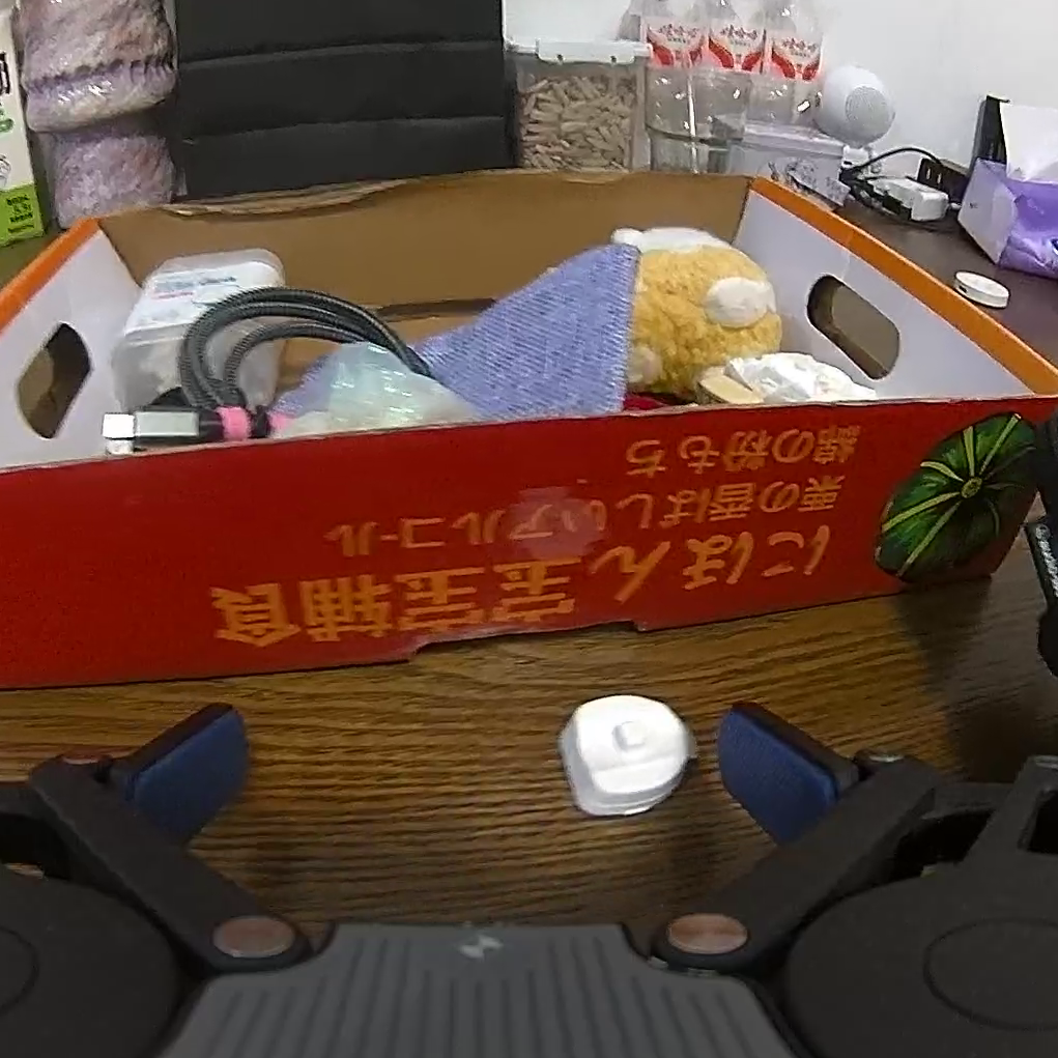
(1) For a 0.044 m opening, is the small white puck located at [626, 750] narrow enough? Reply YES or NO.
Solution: YES
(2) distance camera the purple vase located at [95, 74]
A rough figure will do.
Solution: 0.47 m
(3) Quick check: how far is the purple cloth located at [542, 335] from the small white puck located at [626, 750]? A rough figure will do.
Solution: 0.14 m
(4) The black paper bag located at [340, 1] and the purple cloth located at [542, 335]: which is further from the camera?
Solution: the black paper bag
